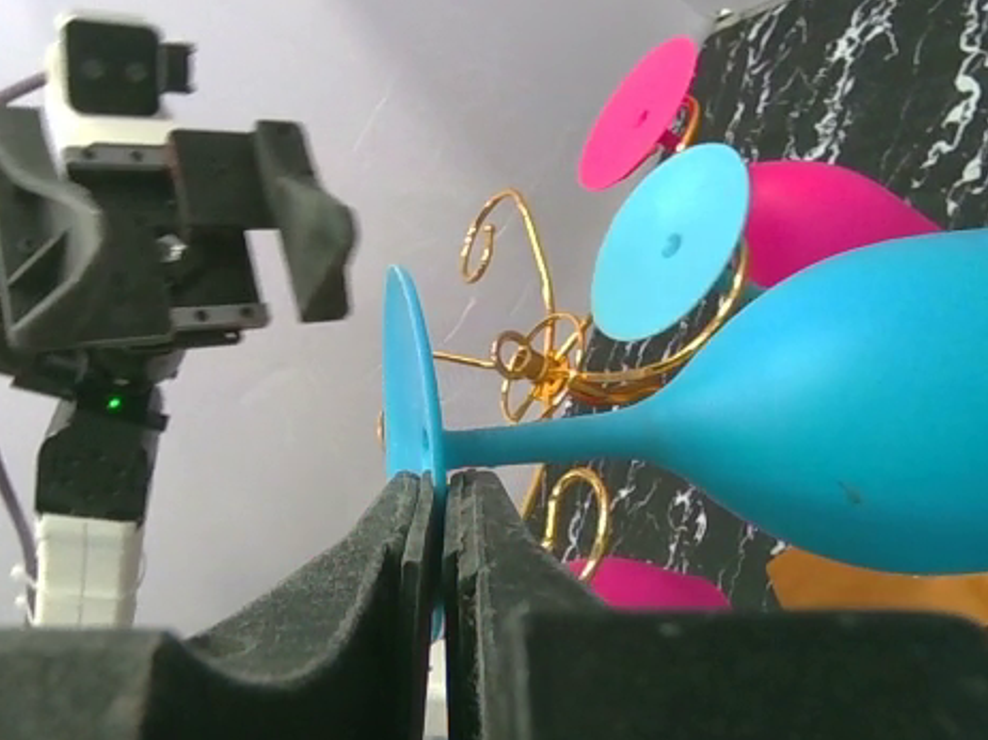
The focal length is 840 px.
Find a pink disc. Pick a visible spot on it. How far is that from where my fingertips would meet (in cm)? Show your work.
Where the fingertips would meet: at (440, 486), depth ≈ 14.9 cm
Pink disc: at (639, 116), depth ≈ 36.7 cm
Ahead = object depth - fingertip depth = 36.7 - 14.9 = 21.8 cm
Right of the fingertips ≈ 7.5 cm
Down from the fingertips ≈ -13.8 cm
Total distance = sqrt(ahead^2 + right^2 + down^2) = sqrt(21.8^2 + 7.5^2 + (-13.8)^2) = 26.9 cm
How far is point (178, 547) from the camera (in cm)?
84.6
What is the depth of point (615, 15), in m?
0.984
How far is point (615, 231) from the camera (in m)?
0.321
